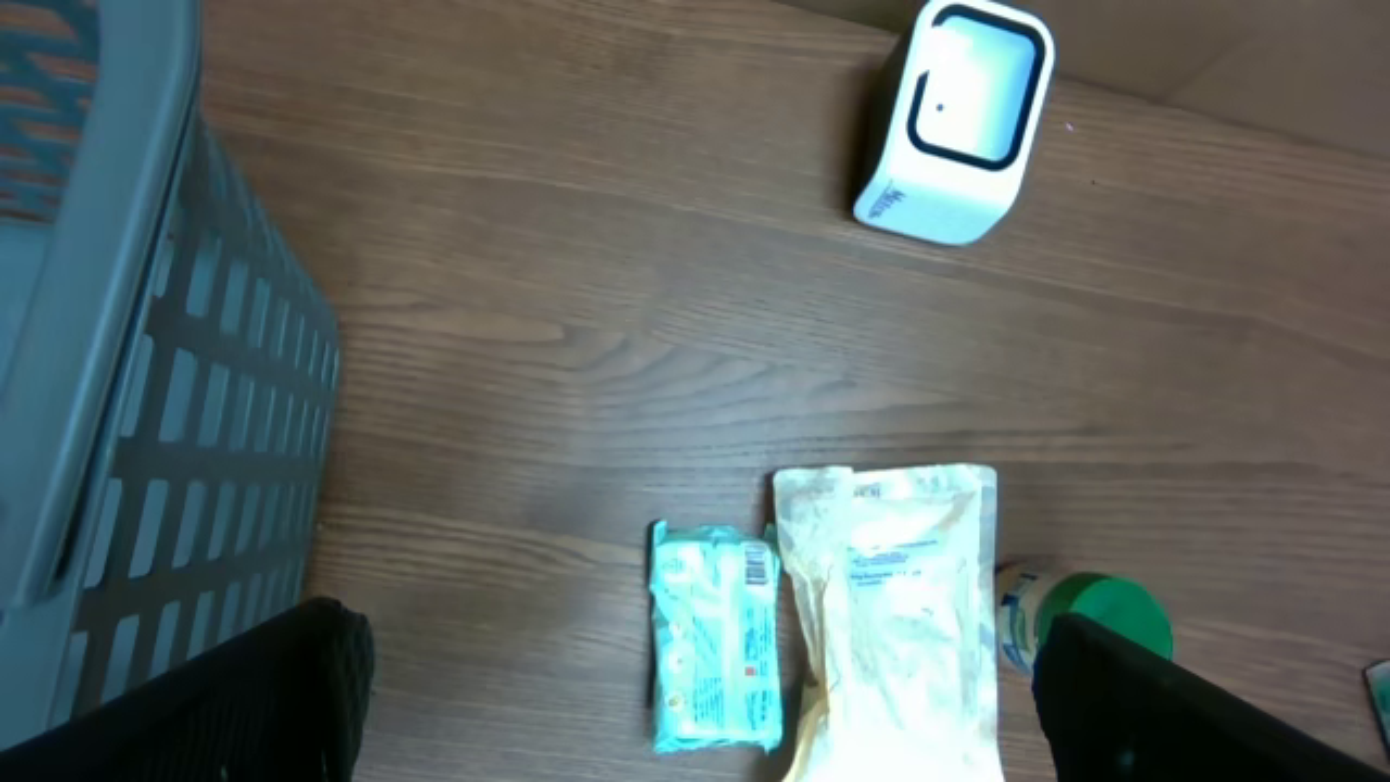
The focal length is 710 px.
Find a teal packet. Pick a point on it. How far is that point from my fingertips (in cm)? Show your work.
Where the fingertips would meet: at (691, 642), depth: about 9.5 cm
Teal packet: at (717, 565), depth: about 40.3 cm
Forward = object depth - fingertip depth = 40.3 - 9.5 = 30.8 cm
Right of the fingertips: about 1.2 cm
Down from the fingertips: about 6.5 cm
Straight-line distance = sqrt(forward^2 + right^2 + down^2) = sqrt(30.8^2 + 1.2^2 + 6.5^2) = 31.5 cm
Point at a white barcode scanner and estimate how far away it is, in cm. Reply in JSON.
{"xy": [967, 68], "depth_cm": 41.4}
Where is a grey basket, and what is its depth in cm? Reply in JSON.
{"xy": [170, 329], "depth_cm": 18.4}
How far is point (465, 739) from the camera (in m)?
0.388
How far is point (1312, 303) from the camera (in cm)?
52.8
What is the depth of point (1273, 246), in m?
0.529
